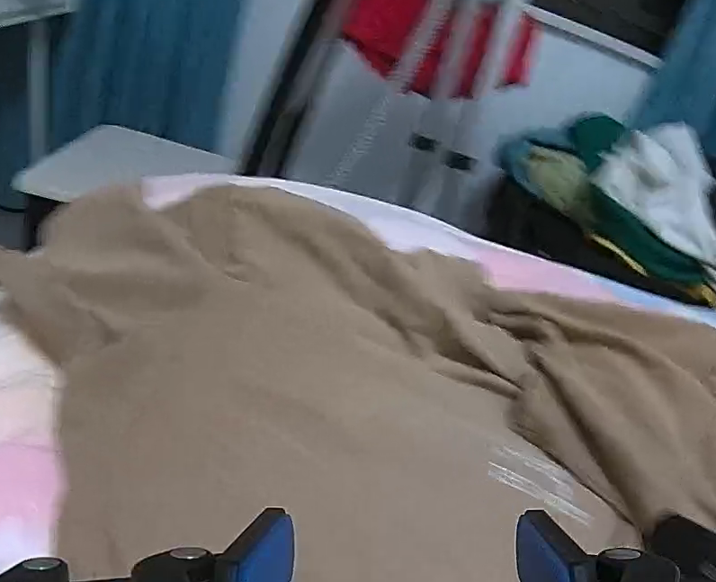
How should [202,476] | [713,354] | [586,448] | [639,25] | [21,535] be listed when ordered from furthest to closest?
[639,25]
[713,354]
[586,448]
[202,476]
[21,535]

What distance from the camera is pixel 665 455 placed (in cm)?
38.2

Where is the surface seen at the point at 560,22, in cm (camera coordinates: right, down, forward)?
(49.6, -68.9, 156.1)

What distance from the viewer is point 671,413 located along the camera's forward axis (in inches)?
16.66

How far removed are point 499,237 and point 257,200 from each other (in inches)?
42.04

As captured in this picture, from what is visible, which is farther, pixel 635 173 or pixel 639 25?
pixel 639 25

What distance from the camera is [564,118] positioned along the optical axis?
166.1cm

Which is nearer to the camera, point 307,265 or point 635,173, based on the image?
point 307,265

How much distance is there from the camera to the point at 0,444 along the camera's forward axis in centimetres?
28.9

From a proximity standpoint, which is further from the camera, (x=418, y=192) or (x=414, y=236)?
(x=418, y=192)

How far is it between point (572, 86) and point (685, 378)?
136.8 cm

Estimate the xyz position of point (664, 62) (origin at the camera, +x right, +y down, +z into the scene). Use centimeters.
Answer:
(76.6, -60.5, 153.5)

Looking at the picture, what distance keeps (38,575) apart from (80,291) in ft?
1.074

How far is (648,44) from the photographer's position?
62.70 inches

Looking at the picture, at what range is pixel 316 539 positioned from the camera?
0.951ft

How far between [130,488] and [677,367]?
37.3 centimetres

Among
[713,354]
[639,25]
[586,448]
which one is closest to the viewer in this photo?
[586,448]

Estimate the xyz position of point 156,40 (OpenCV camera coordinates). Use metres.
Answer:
(-0.508, -0.637, 1.572)

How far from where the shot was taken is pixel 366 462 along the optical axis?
33.8cm

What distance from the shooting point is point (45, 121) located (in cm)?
159.7

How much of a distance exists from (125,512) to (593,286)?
48.2cm

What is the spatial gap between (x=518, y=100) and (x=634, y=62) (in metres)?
0.331

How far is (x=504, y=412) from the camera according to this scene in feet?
1.351
